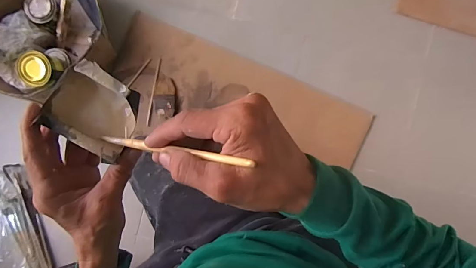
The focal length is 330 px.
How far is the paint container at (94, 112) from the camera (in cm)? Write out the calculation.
Endpoints: (56, 85), (133, 133)
Real size ≈ 8.6 cm
Size in pixels = √((133 − 56)² + (133 − 85)²) = 91 px
Depth = focal length × real size ÷ size in pixels = 330 × 8.6 ÷ 91 = 31.2 cm
